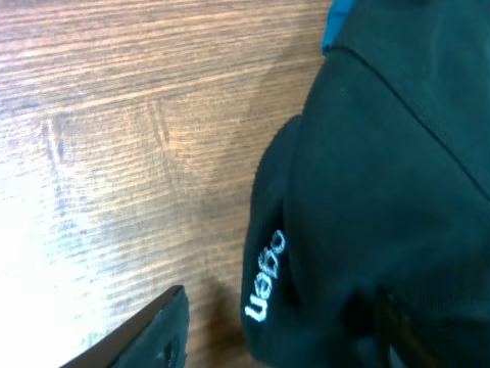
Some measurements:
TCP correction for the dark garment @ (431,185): 51 mm to the right / 22 mm up
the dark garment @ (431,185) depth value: 113 mm
